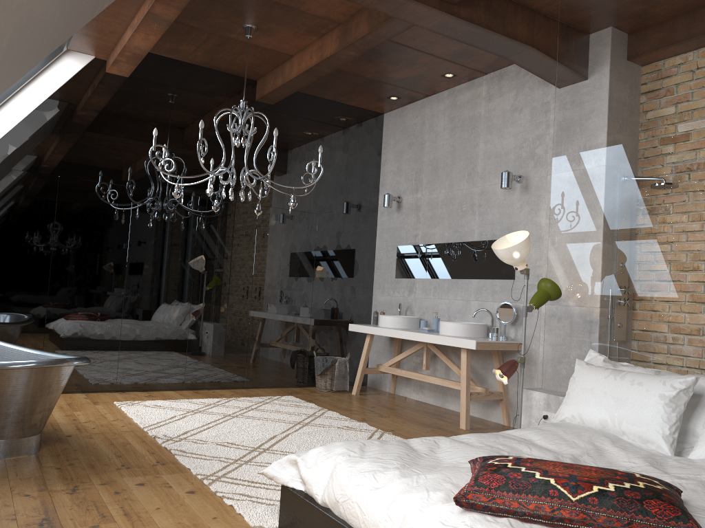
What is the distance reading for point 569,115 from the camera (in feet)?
14.4

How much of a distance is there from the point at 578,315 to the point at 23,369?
349cm

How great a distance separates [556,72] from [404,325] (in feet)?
9.54

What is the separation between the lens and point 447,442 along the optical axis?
114 inches

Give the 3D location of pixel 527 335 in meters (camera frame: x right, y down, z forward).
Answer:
(1.54, 0.63, 5.37)

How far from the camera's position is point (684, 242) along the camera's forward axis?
361 cm

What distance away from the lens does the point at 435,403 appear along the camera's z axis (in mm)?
6324

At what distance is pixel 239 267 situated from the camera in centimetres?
655

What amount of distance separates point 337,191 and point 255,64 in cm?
174

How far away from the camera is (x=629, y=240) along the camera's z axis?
3.91 metres

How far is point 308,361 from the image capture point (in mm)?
6982

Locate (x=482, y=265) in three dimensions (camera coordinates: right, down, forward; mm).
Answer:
(1255, 17, 5903)

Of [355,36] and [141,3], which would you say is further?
[355,36]

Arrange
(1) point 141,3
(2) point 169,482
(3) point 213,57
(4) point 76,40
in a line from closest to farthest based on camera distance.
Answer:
(2) point 169,482 → (1) point 141,3 → (4) point 76,40 → (3) point 213,57

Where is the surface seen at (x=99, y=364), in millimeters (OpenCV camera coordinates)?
(-2401, 951, 5795)

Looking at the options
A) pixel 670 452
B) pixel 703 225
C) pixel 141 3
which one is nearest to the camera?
pixel 670 452

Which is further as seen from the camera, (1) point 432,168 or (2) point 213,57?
(1) point 432,168

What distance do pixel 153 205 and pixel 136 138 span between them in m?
0.68

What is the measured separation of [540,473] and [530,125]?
13.7 ft

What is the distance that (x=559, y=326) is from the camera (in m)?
4.32

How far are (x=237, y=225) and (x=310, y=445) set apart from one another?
118 inches

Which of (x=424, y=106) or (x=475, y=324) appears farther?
(x=424, y=106)

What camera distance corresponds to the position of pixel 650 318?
12.3 ft
